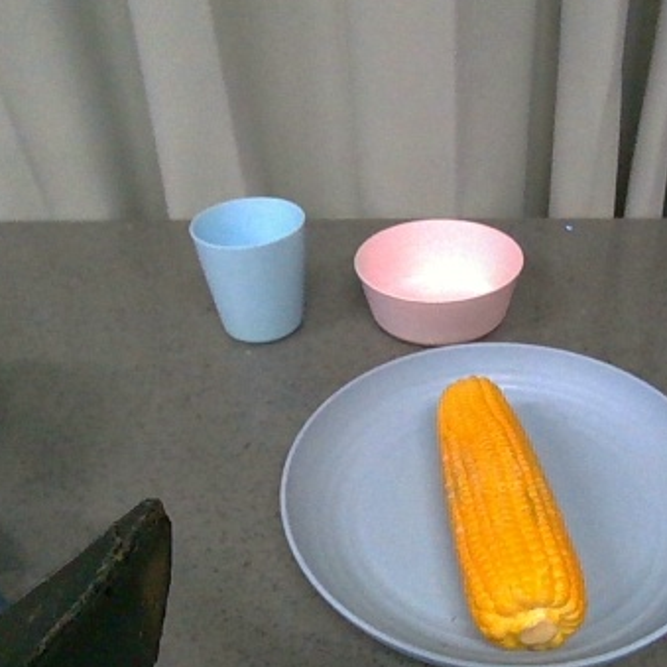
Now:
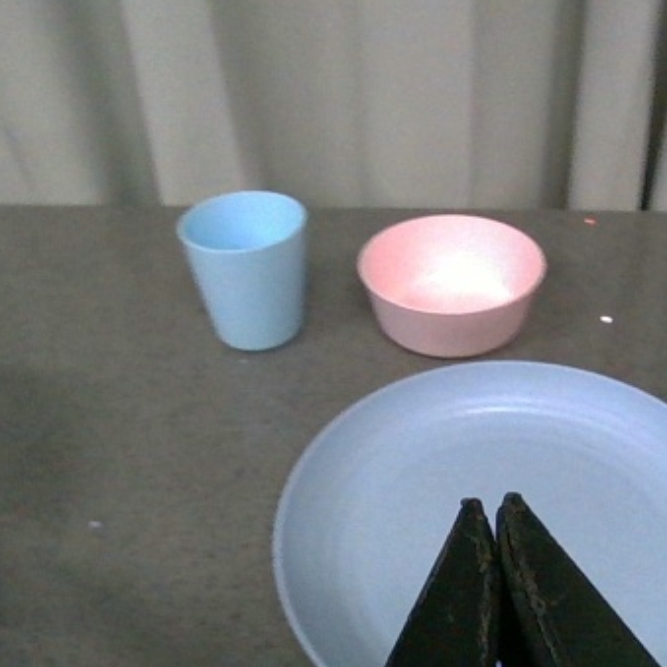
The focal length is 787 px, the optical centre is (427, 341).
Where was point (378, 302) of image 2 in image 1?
[372, 293]
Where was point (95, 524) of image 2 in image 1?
[116, 490]
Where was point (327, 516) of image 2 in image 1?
[327, 477]
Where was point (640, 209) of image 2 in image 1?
[615, 216]
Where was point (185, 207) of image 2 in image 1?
[193, 215]
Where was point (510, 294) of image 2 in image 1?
[492, 286]
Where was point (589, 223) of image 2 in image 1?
[568, 229]
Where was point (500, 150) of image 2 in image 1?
[484, 163]
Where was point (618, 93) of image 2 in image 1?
[591, 107]
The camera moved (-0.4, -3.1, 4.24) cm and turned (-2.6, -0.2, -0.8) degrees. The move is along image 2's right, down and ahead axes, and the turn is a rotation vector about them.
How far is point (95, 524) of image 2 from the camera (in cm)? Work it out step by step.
Same point in image 1: (116, 490)
Lens distortion: small
Without the rotation = (116, 490) rotated by (2.6, 0.2, 0.8) degrees = (120, 449)
Parallax in y = 449 - 524 = -75 px
Pixels from centre = 449 - 341 = 108 px
Depth = (focal length * move down - pixels from centre * move ahead) / parallax = (787 * (-3.1) - 108 * 4.24) / (-75) = (-2439.7 - 457.92) / (-75) = -2897.62 / (-75) = 38.6 cm
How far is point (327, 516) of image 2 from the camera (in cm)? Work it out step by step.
Same point in image 1: (327, 477)
Lens distortion: small
Without the rotation = (327, 477) rotated by (2.6, 0.2, 0.8) degrees = (329, 439)
Parallax in y = 439 - 516 = -77 px
Pixels from centre = 439 - 341 = 98 px
Depth = (focal length * move down - pixels from centre * move ahead) / parallax = (787 * (-3.1) - 98 * 4.24) / (-77) = (-2439.7 - 415.52) / (-77) = -2855.22 / (-77) = 37.1 cm
